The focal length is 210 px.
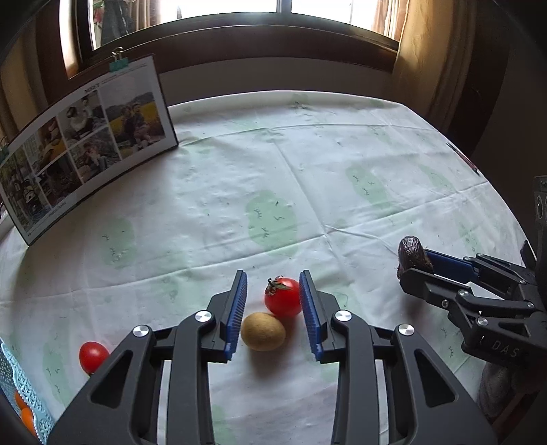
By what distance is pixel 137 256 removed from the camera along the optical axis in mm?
157

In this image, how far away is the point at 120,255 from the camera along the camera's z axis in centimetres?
15.5

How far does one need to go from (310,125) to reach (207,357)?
0.32 meters

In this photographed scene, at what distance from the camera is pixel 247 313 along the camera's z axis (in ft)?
0.45

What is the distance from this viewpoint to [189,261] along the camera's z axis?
0.16 meters

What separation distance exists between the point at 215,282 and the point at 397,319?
14.6cm

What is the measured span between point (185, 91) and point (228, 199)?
512mm

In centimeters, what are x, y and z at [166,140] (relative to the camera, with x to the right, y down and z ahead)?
(-14.2, -11.3, 24.3)

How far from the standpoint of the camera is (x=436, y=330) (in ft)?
0.39

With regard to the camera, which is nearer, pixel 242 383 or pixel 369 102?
pixel 242 383

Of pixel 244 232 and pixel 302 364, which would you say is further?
pixel 244 232

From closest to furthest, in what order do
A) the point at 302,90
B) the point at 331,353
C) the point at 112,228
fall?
the point at 331,353 → the point at 112,228 → the point at 302,90

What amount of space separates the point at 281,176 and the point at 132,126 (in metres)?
0.20

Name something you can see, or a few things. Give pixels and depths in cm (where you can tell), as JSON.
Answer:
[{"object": "table", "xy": [342, 164], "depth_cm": 24.0}, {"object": "brown kiwi", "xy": [262, 331], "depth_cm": 11.1}, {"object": "red tomato", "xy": [283, 296], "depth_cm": 12.3}, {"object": "pale blue lattice basket", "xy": [23, 392]}, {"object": "photo board", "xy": [85, 143]}]

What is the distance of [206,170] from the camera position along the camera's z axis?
224mm

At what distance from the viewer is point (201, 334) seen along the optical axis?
2.77 inches

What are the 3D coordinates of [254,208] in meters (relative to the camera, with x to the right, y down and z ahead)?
(-0.016, -0.014, 0.193)

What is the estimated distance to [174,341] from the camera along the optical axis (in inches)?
2.47
